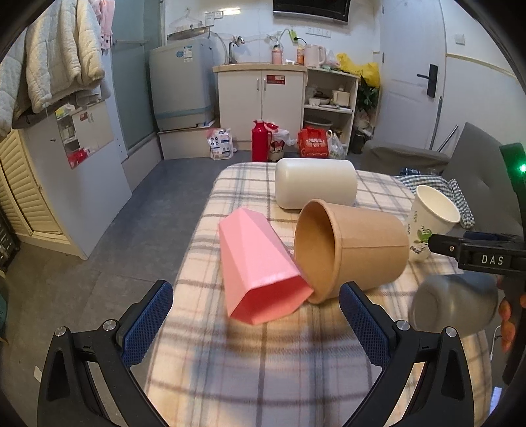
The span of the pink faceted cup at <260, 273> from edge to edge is 5.6 cm.
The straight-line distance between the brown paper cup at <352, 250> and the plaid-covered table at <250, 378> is 12.5 cm.
